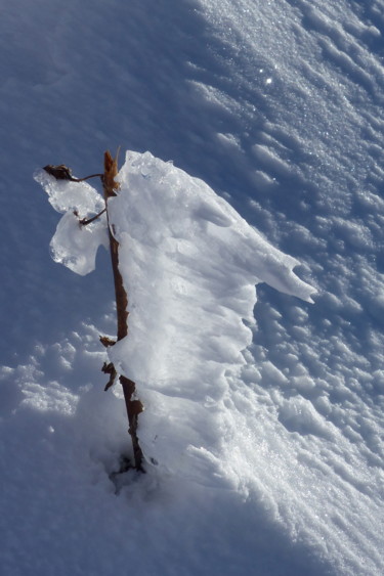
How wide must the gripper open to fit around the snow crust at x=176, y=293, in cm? It measures about 13.7 cm.
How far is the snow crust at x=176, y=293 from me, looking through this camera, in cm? About 64.2 cm.
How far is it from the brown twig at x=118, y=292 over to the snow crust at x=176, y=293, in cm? Roughly 4.2 cm in a straight line.
